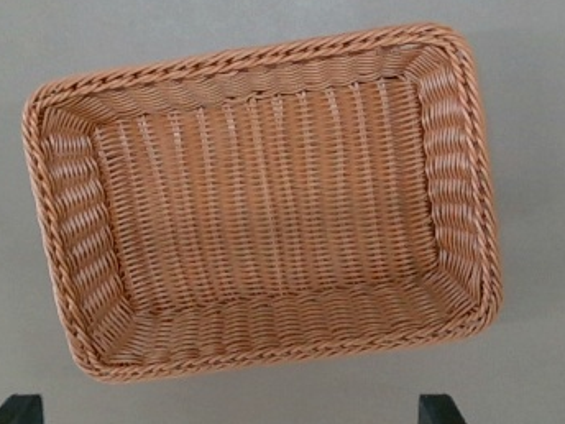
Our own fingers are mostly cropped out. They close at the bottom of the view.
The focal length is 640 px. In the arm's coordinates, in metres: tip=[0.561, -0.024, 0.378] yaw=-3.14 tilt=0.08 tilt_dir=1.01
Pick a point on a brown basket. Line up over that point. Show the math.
Brown basket: at (270, 202)
Spot straight below the gripper: (280, 171)
Offset right in the picture ≈ -0.009 m
Offset up in the picture ≈ -0.027 m
Picture right, in the arm's axes = (cos(yaw), sin(yaw)) = (cos(-3.14), sin(-3.14)) = (-1.000, -0.002)
Picture up, in the arm's axes = (-sin(yaw), cos(yaw)) = (0.002, -1.000)
Move = offset right · picture right + offset up · picture up = -0.009 · (-1.000, -0.002) + (-0.027) · (0.002, -1.000) = (0.009, 0.027) m
Target = tip + move = (0.561, -0.024) + (0.009, 0.027) = (0.570, 0.003) m
Distance to move = √(0.009² + 0.027²) = 0.028 m
Already lined up (within 0.02 m)? 0.028 ≥ 0.02, so no
